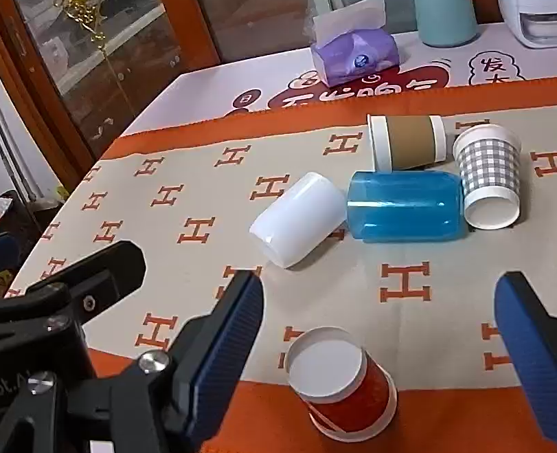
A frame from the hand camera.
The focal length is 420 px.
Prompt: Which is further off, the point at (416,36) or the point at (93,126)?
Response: The point at (93,126)

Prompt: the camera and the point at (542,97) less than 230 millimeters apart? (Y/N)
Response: N

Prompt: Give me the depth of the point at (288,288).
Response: About 416 millimeters

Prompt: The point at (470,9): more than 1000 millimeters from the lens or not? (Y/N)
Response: N

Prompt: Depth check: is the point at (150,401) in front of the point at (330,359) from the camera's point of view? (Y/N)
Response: Y

